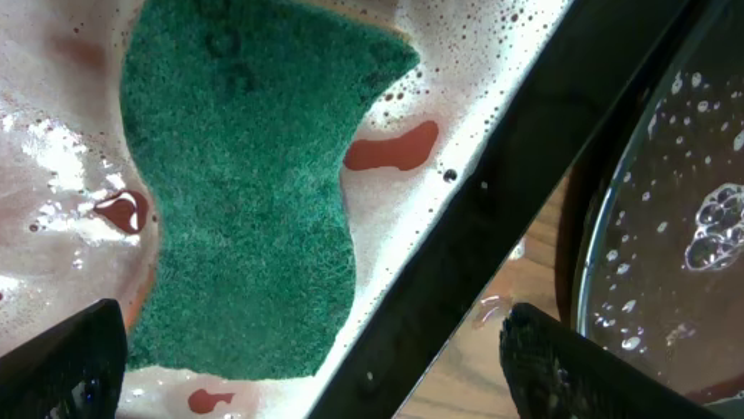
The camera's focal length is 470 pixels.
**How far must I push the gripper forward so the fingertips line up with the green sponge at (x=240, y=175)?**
Approximately 3.7 centimetres

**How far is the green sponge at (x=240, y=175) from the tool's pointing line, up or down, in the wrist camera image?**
1.6 centimetres up

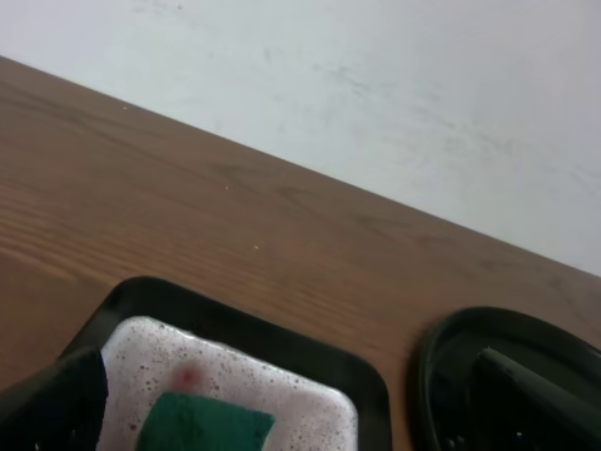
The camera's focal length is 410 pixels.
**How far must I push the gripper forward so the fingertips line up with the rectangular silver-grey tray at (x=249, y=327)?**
Approximately 14.6 centimetres

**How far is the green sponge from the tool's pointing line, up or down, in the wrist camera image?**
11.3 centimetres down

